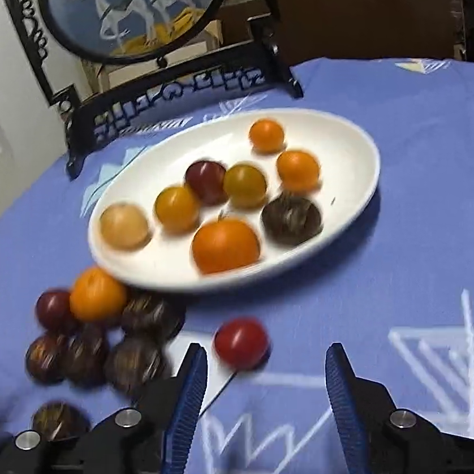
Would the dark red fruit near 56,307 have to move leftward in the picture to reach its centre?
No.
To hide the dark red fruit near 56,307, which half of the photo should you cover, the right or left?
Left.
